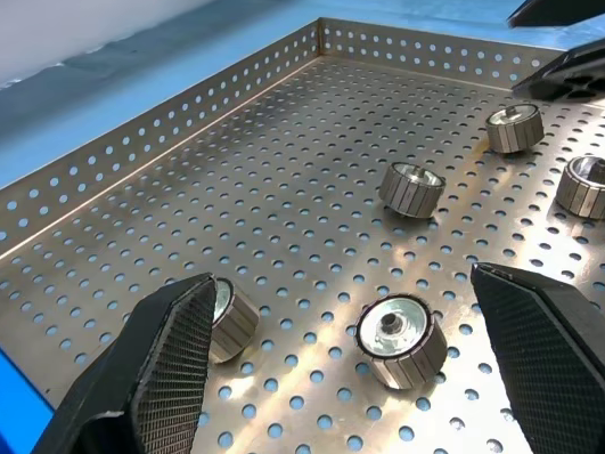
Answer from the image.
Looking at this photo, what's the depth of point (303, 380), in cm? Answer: 20.9cm
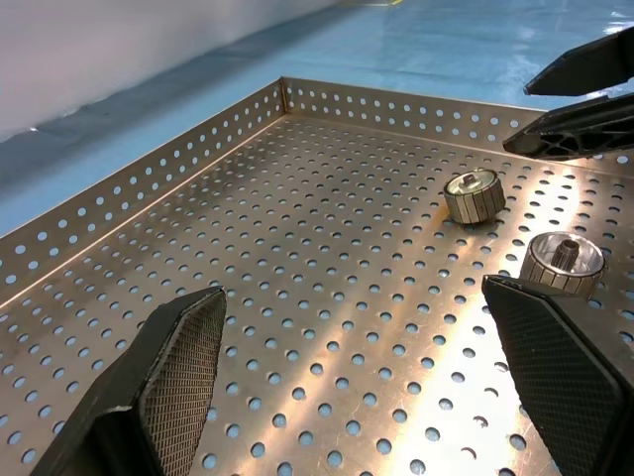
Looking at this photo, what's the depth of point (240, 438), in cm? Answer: 17.6cm
